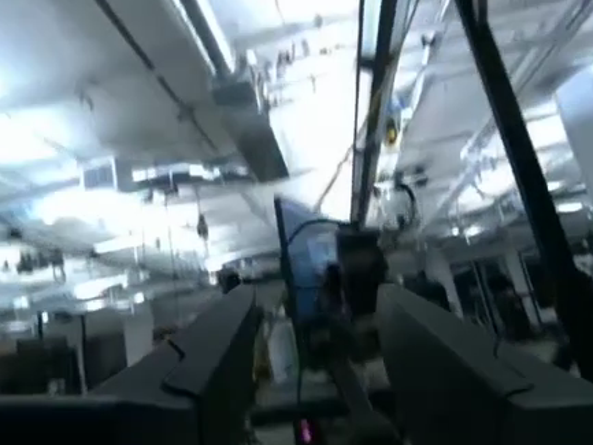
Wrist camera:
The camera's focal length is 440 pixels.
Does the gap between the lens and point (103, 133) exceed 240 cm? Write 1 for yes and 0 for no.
1

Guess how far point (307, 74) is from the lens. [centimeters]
340.8 cm

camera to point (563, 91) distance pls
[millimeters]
4021 mm

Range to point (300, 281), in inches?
44.6 in

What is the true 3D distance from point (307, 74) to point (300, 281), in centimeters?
261.3 cm

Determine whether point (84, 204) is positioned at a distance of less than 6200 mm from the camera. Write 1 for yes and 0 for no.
1

